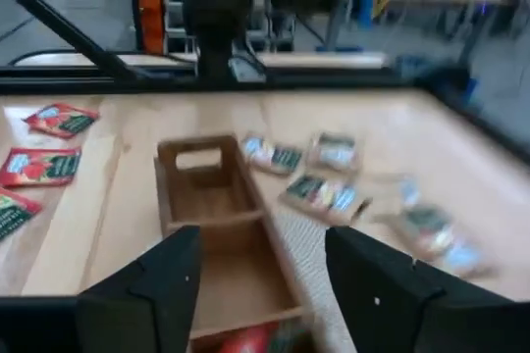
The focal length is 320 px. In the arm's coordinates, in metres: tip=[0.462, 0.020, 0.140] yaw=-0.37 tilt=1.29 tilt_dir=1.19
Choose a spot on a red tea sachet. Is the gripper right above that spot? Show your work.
Red tea sachet: at (33, 167)
Going straight down, the gripper lands: below the image
Gap right in the image: about -0.226 m
Gap up in the image: about 0.206 m
Image right, in the arm's axes = (cos(yaw), sin(yaw)) = (cos(-0.37), sin(-0.37)) = (0.932, -0.362)
Image up, in the arm's axes = (-sin(yaw), cos(yaw)) = (0.362, 0.932)
Move = gap right * image right + gap up * image up = -0.226 * (0.932, -0.362) + 0.206 * (0.362, 0.932) = (-0.136, 0.274) m
New position = tip + move = (0.462, 0.020) + (-0.136, 0.274) = (0.326, 0.294) m
Distance to move = sqrt((-0.136)^2 + 0.274^2) = 0.306 m
Lined up (within 0.02 m)? 0.306 >= 0.02, so no
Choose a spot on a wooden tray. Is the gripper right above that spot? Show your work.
Wooden tray: at (208, 196)
Going straight down, the gripper lands: below the image
Gap right in the image: about -0.030 m
Gap up in the image: about 0.147 m
Image right, in the arm's axes = (cos(yaw), sin(yaw)) = (cos(-0.37), sin(-0.37)) = (0.932, -0.362)
Image up, in the arm's axes = (-sin(yaw), cos(yaw)) = (0.362, 0.932)
Move = gap right * image right + gap up * image up = -0.030 * (0.932, -0.362) + 0.147 * (0.362, 0.932) = (0.025, 0.148) m
New position = tip + move = (0.462, 0.020) + (0.025, 0.148) = (0.487, 0.168) m
Distance to move = sqrt(0.025^2 + 0.148^2) = 0.150 m
Lined up (within 0.02 m)? 0.150 >= 0.02, so no
